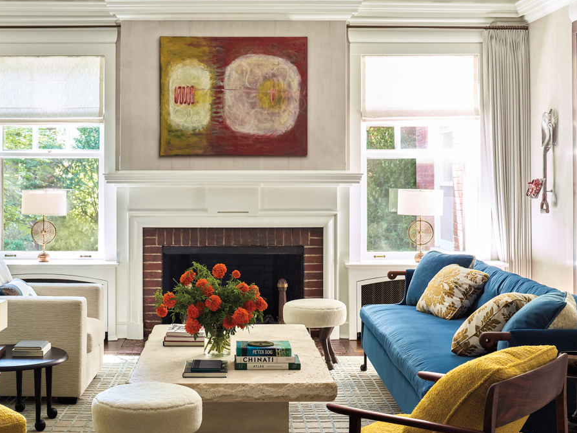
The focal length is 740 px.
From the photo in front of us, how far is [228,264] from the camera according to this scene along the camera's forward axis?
6.80 metres

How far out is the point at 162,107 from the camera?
6448 millimetres

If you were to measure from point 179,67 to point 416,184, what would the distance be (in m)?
2.43

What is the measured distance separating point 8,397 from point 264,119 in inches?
127

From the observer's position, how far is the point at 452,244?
7.05 meters

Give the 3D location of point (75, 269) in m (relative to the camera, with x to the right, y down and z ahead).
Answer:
(-1.91, 0.47, 6.49)

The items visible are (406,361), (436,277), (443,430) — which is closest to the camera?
(443,430)

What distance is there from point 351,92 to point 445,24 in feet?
3.34

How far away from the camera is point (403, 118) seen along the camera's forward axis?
689 centimetres

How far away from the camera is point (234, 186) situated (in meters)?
6.48

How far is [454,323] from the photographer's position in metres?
4.64

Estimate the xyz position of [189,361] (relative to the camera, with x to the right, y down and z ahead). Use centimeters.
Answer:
(-51, 74, 374)

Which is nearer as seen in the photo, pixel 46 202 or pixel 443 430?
pixel 443 430

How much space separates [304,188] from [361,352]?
1.52 m

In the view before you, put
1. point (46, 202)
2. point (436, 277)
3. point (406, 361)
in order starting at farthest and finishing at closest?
point (46, 202) > point (436, 277) > point (406, 361)

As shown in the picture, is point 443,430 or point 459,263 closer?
point 443,430

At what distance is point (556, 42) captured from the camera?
639 cm

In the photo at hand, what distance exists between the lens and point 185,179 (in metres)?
6.41

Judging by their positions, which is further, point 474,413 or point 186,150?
point 186,150

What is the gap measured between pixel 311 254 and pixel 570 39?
2709 mm

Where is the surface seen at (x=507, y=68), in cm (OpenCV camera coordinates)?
(195, -131, 688)

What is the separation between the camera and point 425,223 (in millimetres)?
7010

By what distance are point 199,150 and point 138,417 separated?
3.89 metres
